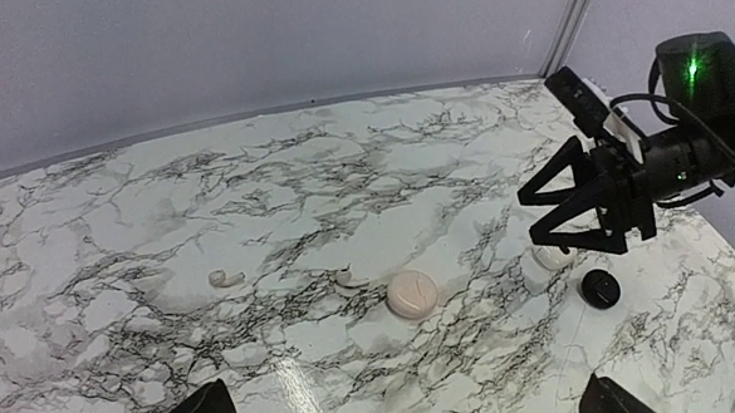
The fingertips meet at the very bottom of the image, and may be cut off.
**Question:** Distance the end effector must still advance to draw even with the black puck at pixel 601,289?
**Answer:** approx. 289 millimeters

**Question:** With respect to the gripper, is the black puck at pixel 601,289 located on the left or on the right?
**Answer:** right

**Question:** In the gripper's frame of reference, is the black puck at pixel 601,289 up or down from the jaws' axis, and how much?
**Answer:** 196 millimeters down

